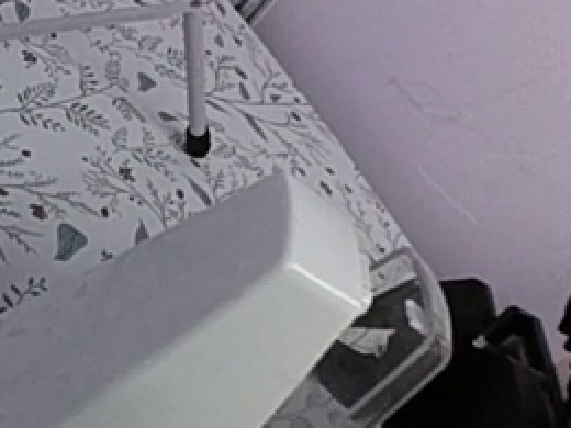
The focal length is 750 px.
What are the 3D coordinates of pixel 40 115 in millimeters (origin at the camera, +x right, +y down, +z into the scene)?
(-161, -66, 473)

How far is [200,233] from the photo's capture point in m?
0.191

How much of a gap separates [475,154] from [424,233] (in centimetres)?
10.6

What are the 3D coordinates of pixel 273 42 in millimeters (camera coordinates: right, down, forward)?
(-12, -216, 937)

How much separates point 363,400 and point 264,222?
6.5cm

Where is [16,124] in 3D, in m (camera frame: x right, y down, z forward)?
(-0.169, -0.058, 0.450)

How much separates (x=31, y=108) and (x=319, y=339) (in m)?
0.357

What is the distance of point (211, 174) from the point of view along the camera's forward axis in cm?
58.3

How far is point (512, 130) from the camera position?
2.574 feet

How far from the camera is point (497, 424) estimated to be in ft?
0.741

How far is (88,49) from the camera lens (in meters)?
0.577

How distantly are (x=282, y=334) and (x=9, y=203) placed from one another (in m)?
0.276

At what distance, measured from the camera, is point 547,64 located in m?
0.759

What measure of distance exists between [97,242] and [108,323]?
0.839 feet

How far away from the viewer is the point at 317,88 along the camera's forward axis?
90.9 cm

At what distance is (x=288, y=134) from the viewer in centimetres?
74.1

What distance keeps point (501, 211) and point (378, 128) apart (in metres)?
0.175

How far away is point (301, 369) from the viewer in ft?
0.598

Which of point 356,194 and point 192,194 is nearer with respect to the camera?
point 192,194
